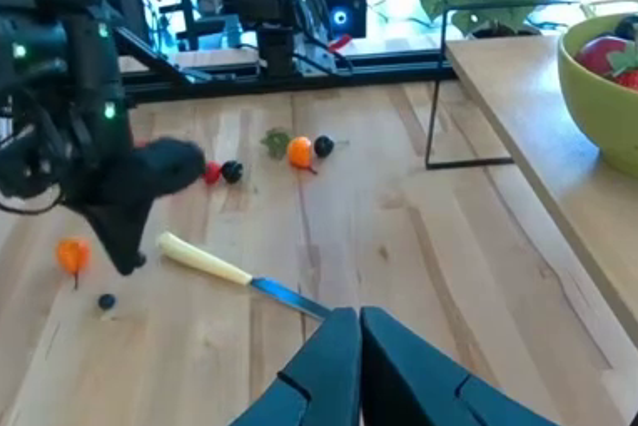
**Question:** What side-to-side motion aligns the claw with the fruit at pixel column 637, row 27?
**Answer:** Looks like 18.9 cm right.

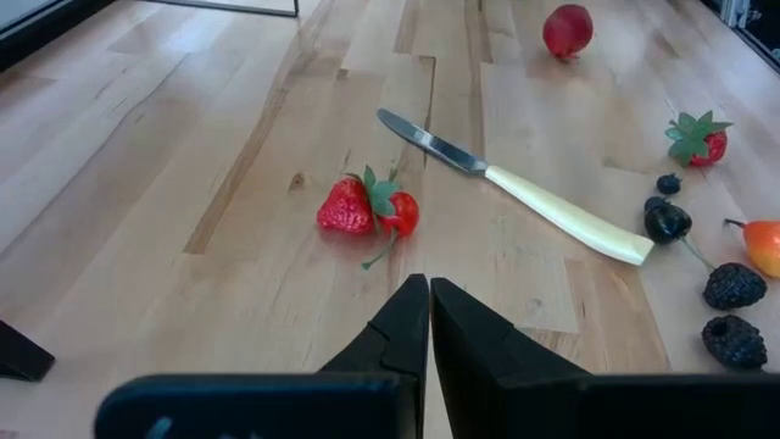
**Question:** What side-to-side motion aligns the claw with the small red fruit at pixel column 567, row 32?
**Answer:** Looks like 15.9 cm right.

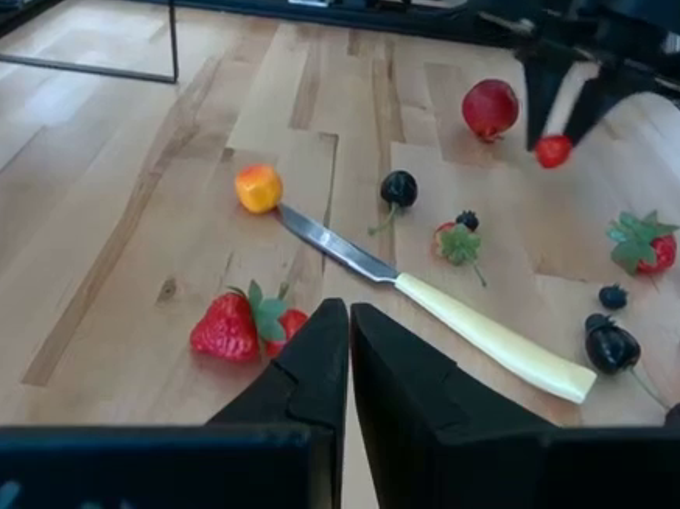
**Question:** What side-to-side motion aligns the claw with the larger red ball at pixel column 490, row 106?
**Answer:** Looks like 14.7 cm right.

